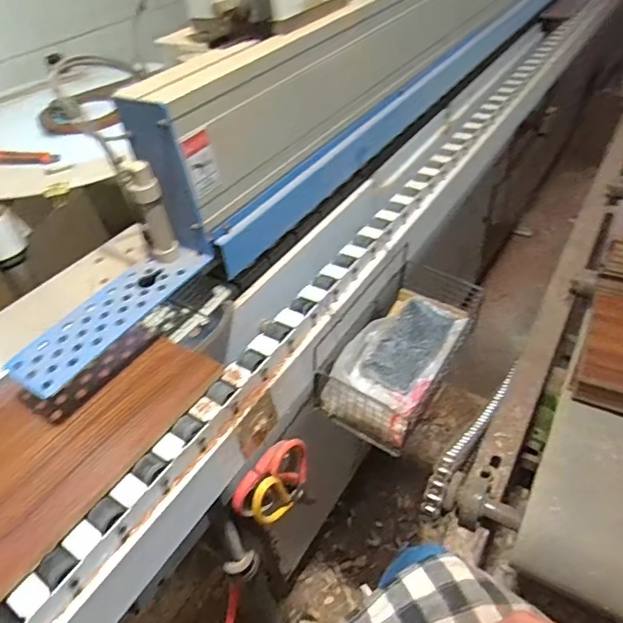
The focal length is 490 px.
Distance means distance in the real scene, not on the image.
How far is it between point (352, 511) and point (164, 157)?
44.56 inches

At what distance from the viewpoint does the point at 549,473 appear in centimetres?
63.0

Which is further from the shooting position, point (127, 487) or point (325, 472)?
point (325, 472)

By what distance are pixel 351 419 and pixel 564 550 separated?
0.298 metres

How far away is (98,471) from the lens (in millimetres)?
441

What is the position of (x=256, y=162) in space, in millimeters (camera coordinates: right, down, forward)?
(-67, -183, 595)

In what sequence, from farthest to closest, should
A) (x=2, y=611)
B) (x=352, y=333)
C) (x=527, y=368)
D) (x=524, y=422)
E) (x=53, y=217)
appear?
(x=53, y=217), (x=527, y=368), (x=524, y=422), (x=352, y=333), (x=2, y=611)

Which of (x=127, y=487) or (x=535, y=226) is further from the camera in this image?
(x=535, y=226)

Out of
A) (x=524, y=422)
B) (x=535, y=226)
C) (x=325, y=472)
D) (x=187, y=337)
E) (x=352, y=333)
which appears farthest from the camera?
(x=535, y=226)

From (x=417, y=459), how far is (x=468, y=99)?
1026 millimetres

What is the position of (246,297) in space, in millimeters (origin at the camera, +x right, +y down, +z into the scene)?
(-84, -18, 626)

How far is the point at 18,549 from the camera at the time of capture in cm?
39.5

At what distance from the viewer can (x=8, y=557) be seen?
391 mm

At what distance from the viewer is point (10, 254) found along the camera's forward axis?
963 millimetres

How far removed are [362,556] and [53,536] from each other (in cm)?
100.8

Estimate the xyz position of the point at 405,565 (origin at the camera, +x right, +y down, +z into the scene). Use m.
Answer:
(0.099, 0.269, 0.515)

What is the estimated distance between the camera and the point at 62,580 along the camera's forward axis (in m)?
0.382

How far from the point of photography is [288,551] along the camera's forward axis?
1.088m

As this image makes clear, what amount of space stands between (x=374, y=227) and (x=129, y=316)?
1.187 feet

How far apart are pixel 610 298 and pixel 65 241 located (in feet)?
3.454

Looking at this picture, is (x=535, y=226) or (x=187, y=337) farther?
(x=535, y=226)

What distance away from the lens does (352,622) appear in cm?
48.4

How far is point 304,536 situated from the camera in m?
1.123
